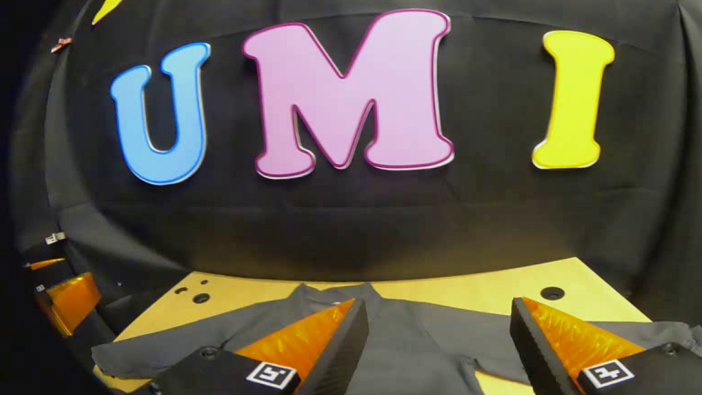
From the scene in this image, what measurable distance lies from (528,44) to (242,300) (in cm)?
88.1

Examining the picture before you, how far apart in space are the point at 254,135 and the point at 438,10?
40.4 centimetres

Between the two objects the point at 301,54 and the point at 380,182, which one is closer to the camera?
the point at 301,54

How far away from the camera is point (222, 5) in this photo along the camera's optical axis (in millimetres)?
415

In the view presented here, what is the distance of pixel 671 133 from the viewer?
354 mm

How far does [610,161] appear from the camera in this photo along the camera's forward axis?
426 millimetres

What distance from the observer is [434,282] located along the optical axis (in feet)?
2.06

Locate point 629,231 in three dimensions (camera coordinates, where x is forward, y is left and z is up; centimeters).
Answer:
(47.1, -67.3, -11.6)

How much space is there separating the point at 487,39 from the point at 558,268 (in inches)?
23.55

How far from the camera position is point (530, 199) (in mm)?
494

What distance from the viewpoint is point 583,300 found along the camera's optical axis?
40.9cm

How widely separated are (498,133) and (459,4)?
27.5 cm

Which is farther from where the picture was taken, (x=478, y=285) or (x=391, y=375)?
(x=478, y=285)

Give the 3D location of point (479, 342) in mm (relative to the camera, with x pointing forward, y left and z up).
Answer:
(410, -198, -291)

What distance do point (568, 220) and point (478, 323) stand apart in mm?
326

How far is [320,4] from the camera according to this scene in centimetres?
39.9

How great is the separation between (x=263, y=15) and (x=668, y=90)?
91.0 centimetres

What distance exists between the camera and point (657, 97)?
1.105 ft

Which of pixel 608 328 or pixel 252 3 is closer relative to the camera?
pixel 608 328

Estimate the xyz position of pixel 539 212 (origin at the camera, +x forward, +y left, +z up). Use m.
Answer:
(0.507, -0.383, -0.043)

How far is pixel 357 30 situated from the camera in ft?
1.34
